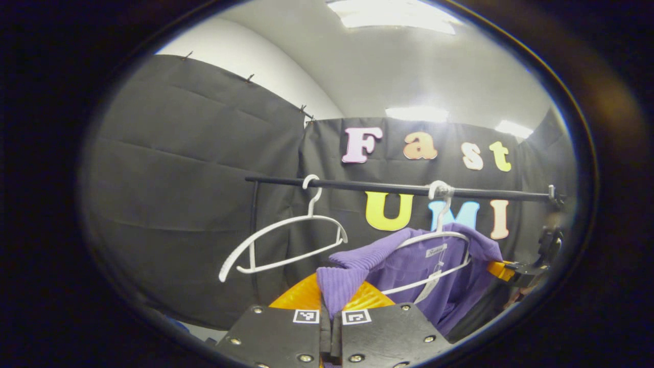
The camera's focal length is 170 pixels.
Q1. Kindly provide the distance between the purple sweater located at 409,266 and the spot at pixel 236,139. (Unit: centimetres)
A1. 104.2 centimetres.

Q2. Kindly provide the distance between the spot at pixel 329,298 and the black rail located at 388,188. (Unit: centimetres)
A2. 24.8 centimetres.

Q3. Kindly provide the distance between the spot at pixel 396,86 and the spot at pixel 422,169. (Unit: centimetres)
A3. 210.5 centimetres.

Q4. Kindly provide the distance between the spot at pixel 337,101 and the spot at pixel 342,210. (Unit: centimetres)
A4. 270.7 centimetres.

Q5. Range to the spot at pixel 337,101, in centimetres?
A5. 281.2 centimetres.

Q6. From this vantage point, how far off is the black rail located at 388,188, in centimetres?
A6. 28.9 centimetres.

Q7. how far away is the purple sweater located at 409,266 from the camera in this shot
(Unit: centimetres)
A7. 20.9 centimetres.

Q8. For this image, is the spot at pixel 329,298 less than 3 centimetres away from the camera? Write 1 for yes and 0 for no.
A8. 0

